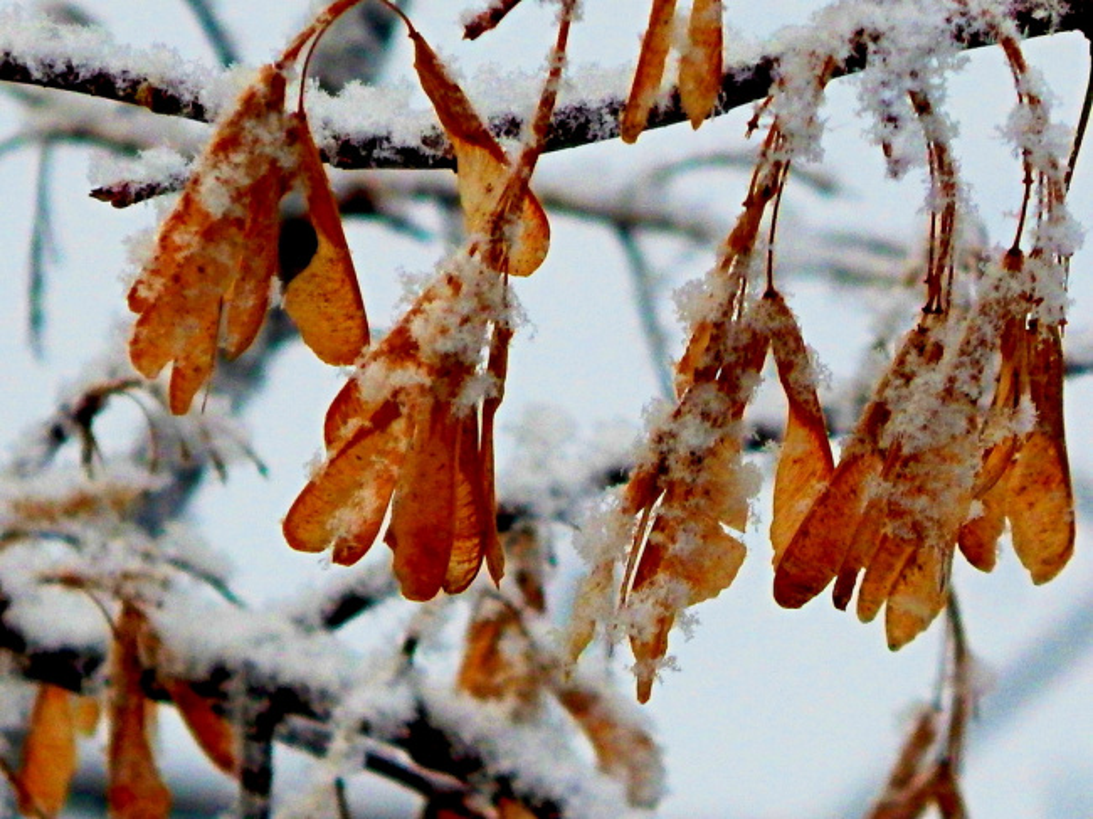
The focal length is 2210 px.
need distance the maple seed seen at (x=481, y=165) to the thin twig seen at (x=39, y=249)
Answer in a sentence.
The distance from the maple seed seen at (x=481, y=165) to the thin twig seen at (x=39, y=249) is 25.1 cm.
The maple seed seen at (x=481, y=165) — how long is it? Answer in a sentence.
The length of the maple seed seen at (x=481, y=165) is about 3.1 cm.
Which is nearer to us in this shot, the maple seed seen at (x=481, y=165) or the thin twig seen at (x=39, y=249)? Answer in a sentence.
Checking the maple seed seen at (x=481, y=165) against the thin twig seen at (x=39, y=249), the one with less depth is the maple seed.
